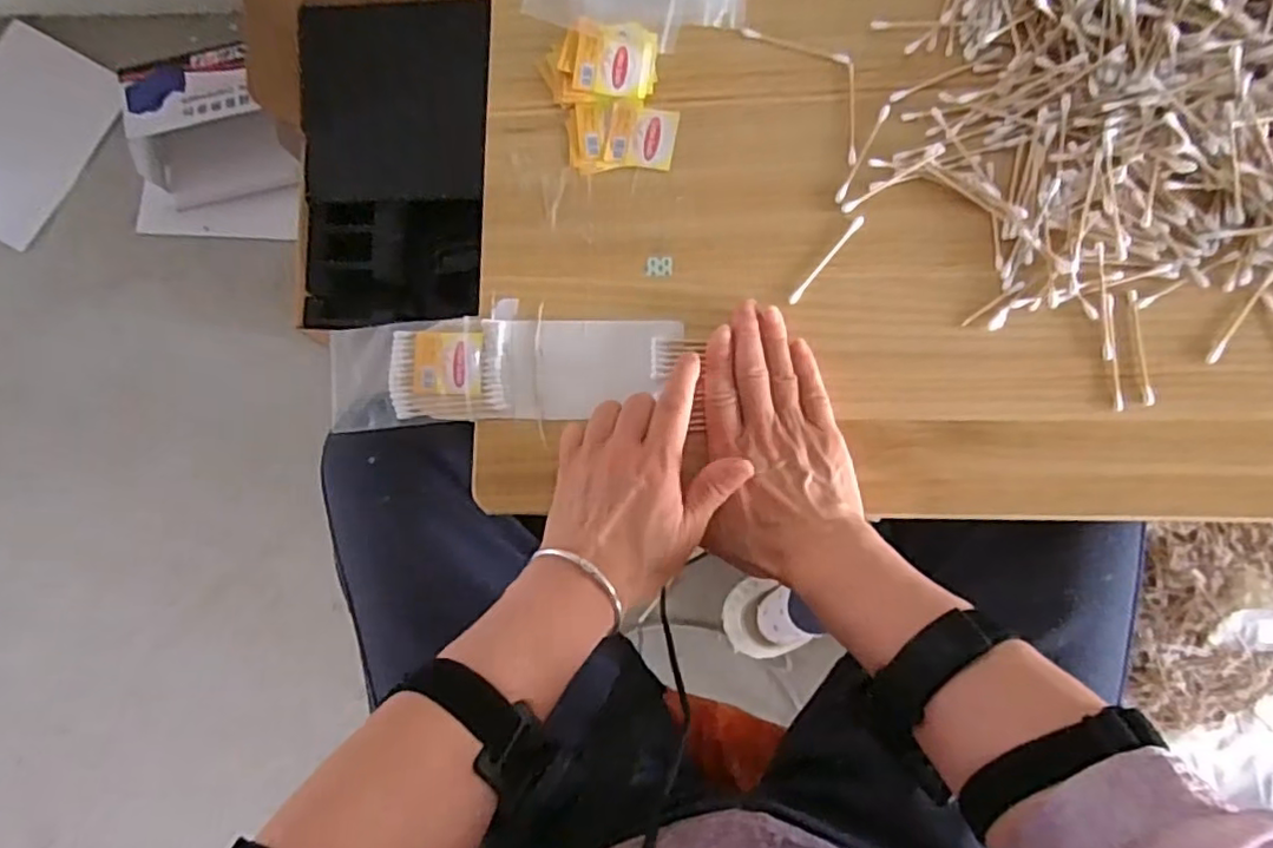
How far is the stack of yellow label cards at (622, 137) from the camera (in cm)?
47.7
